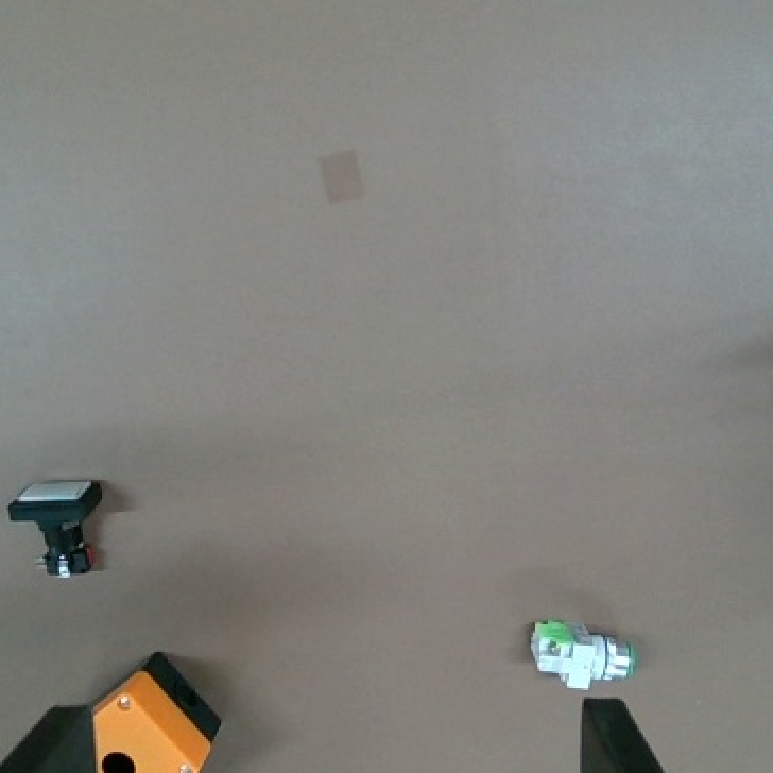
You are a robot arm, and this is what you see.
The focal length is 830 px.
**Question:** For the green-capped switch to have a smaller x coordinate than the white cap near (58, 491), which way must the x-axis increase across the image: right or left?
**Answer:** left

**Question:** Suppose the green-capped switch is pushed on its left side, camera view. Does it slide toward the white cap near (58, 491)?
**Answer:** no

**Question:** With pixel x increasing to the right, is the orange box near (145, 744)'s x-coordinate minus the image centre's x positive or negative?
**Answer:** negative

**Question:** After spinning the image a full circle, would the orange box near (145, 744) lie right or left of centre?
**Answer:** left

